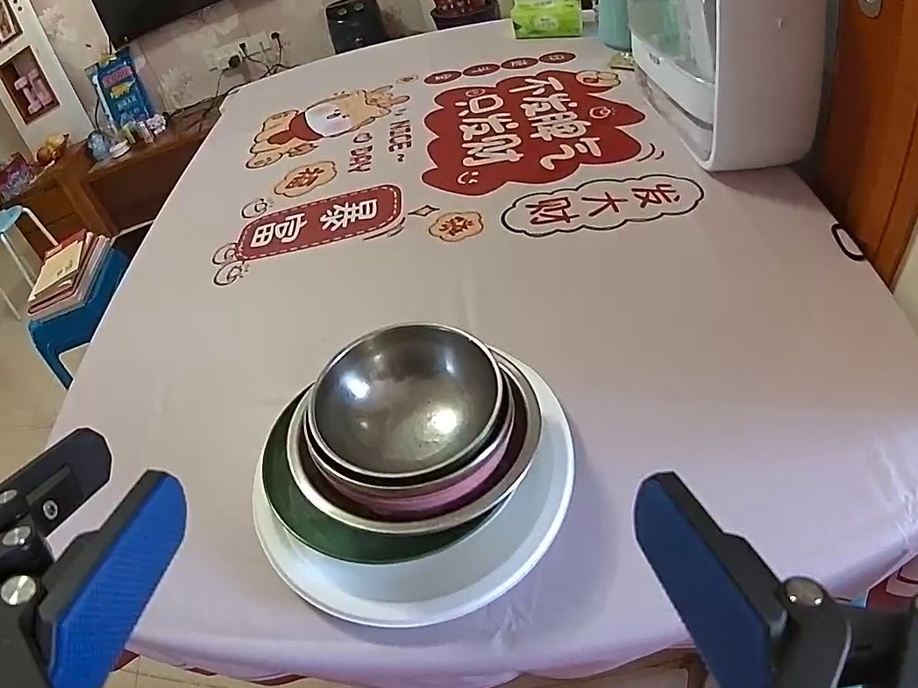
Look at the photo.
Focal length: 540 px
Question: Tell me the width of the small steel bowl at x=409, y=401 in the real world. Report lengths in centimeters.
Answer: The real-world width of the small steel bowl at x=409, y=401 is close to 11.4 centimeters.

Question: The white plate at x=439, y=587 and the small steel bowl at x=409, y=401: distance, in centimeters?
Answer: The distance of the white plate at x=439, y=587 from the small steel bowl at x=409, y=401 is about 12.0 centimeters.

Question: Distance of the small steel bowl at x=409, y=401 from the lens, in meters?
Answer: The small steel bowl at x=409, y=401 lies at roughly 0.312 meters from the camera.

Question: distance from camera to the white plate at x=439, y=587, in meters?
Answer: Measured from the camera, the white plate at x=439, y=587 is 0.303 meters away.

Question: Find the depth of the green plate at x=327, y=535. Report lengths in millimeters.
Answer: The estimated depth of the green plate at x=327, y=535 from the camera is 308 millimeters.

